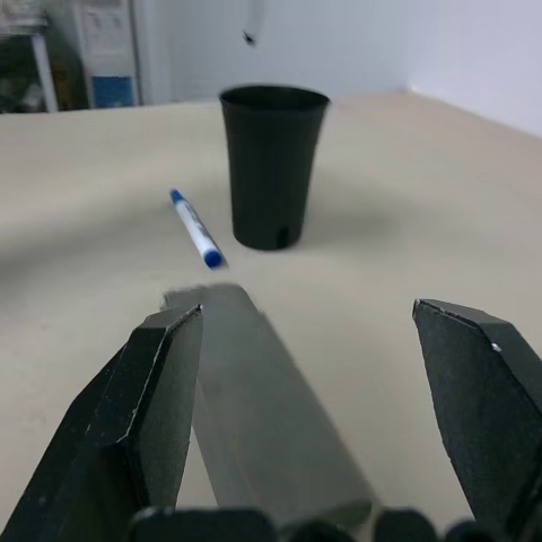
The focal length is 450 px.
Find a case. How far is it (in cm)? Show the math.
Pixel: (267, 410)
Edge pixels: (199, 445), (306, 382)
Span in the image = √((306 - 199)² + (445 - 382)²) = 124 px
True span ≈ 5.8 cm
Depth = focal length × true span / span in the image = 450 × 5.8 / 124 = 21.0 cm
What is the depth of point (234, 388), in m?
0.208
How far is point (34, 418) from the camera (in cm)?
21.8
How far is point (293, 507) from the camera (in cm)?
16.2
